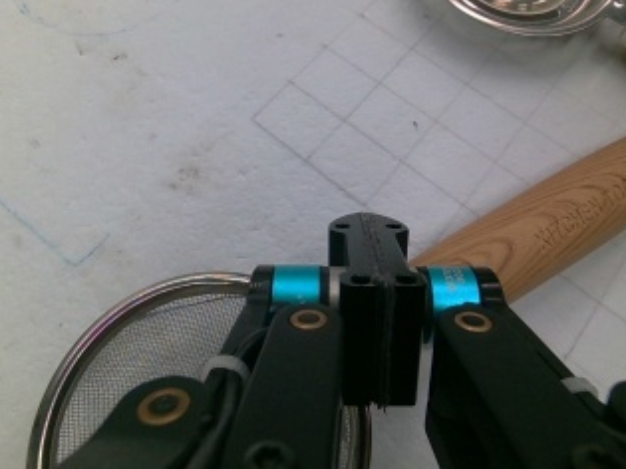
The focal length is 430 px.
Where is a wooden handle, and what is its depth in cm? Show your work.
Location: (537, 235)
Edges: (559, 173), (600, 243)
Size in pixels = √((600 - 559)² + (243 - 173)²) = 81 px
Physical size ≈ 2.2 cm
Distance = focal length × physical size / size in pixels = 430 × 2.2 / 81 = 11.7 cm
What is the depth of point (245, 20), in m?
0.16
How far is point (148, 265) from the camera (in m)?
0.13
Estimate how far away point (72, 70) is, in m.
0.15
